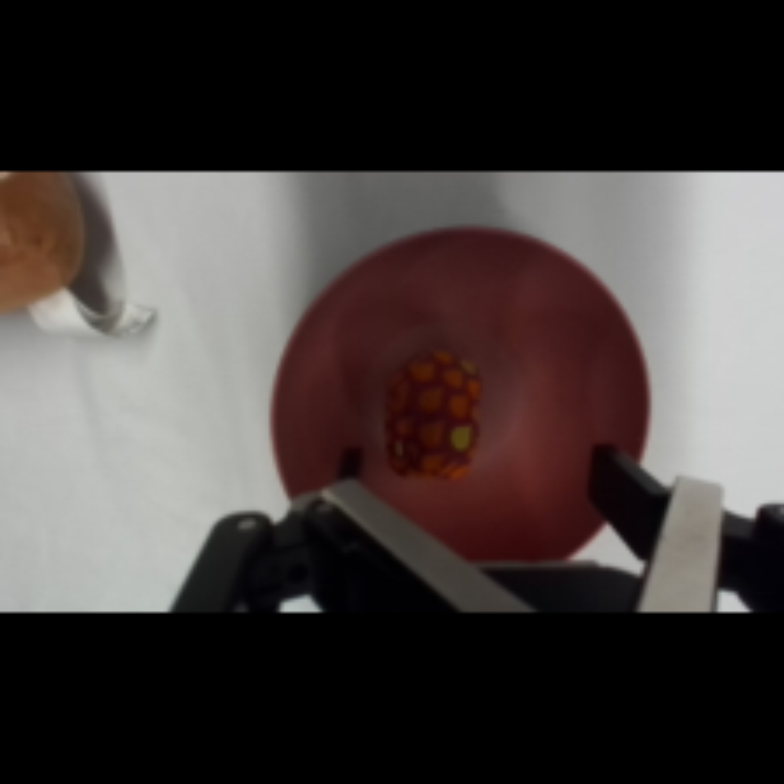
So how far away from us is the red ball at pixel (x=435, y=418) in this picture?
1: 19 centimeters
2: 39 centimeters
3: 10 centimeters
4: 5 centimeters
1
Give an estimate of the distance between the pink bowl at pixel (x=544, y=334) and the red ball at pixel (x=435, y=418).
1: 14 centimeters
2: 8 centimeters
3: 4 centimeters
2
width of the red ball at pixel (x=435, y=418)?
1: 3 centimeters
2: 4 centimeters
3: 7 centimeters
2
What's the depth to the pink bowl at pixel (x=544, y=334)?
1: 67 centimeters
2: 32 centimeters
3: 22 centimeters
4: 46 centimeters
3
